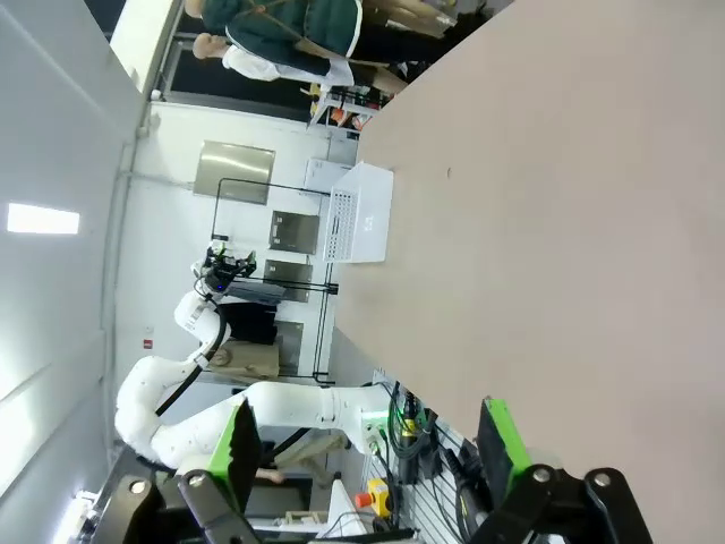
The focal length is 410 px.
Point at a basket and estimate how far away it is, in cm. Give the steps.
Position in the image: (360, 213)
Endpoints: (353, 261), (364, 163)
Span in the image = sqrt((364 - 353)^2 + (261 - 163)^2) = 99 px
Real span: about 19.9 cm
Distance = focal length * real span / span in the image = 410 * 19.9 / 99 = 82.4 cm
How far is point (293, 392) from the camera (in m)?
0.954
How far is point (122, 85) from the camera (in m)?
2.926
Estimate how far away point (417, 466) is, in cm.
86.8
